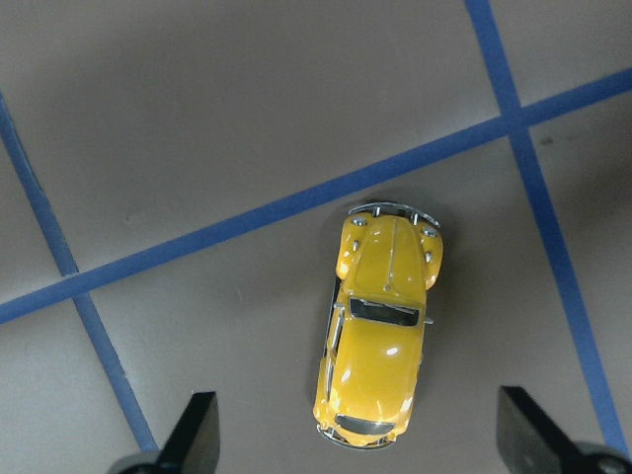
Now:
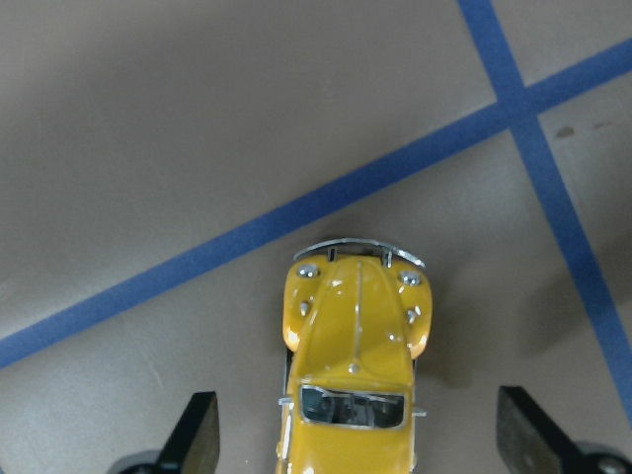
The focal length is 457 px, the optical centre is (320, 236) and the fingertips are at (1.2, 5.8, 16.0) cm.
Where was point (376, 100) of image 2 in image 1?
[415, 106]
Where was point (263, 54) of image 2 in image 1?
[338, 67]
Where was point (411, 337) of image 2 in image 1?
[427, 271]
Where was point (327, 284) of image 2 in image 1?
[371, 232]
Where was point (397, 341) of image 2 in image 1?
[417, 274]
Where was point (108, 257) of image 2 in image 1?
[214, 202]
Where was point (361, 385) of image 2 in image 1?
[390, 300]
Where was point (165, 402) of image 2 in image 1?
[242, 312]
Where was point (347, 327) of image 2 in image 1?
[383, 262]
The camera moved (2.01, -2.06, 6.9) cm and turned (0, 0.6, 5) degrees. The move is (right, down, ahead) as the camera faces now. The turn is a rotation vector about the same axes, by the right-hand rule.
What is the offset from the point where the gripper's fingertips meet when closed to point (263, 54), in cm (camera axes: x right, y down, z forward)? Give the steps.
Match in image 1: (338, 67)
Lens distortion: small
Corrected for the turn = (338, 67) rotated by (0, -0.6, -5) degrees = (318, 66)
Disparity in x = 318 − 263 = 55 px
Pixels from centre = 318 − 320 = -2 px
Depth = (focal length × move right − pixels from centre × move ahead) ÷ disparity = (457 × 2.01 − (-2) × 6.9) ÷ 55 = (918.57 − (-13.8)) ÷ 55 = 932.37 ÷ 55 = 17.0 cm
Right of the camera = (x − centre x) × depth ÷ focal length = (263 − 320) × 17.0 ÷ 457 = -2.1 cm
Down from the camera = (y − centre y) × depth ÷ focal length = (54 − 236) × 17.0 ÷ 457 = -6.8 cm
From the fingertips = (right, down, depth) − fingertips = (-2.1, -6.8, 17.0) − (1.2, 5.8, 16.0) = (-3.3, -12.6, 1.0) cm
Would closing now pinch that exact spot? no
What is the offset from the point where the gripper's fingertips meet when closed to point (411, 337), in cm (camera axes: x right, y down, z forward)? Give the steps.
Match in image 1: (427, 271)
Lens distortion: small
Corrected for the turn = (427, 271) rotated by (0, -0.6, -5) degrees = (425, 262)
Disparity in y = 262 − 337 = -75 px
Pixels from centre = 262 − 236 = 26 px
Depth = (focal length × move down − pixels from centre × move ahead) ÷ disparity = (457 × (-2.06) − 26 × 6.9) ÷ (-75) = (-941.42 − 179.4) ÷ (-75) = -1120.82 ÷ (-75) = 14.9 cm
Right of the camera = (x − centre x) × depth ÷ focal length = (411 − 320) × 14.9 ÷ 457 = 3.0 cm
Down from the camera = (y − centre y) × depth ÷ focal length = (337 − 236) × 14.9 ÷ 457 = 3.3 cm
From the fingertips = (right, down, depth) − fingertips = (3.0, 3.3, 14.9) − (1.2, 5.8, 16.0) = (1.8, -2.5, -1.1) cm
Would closing now pinch that exact spot? no
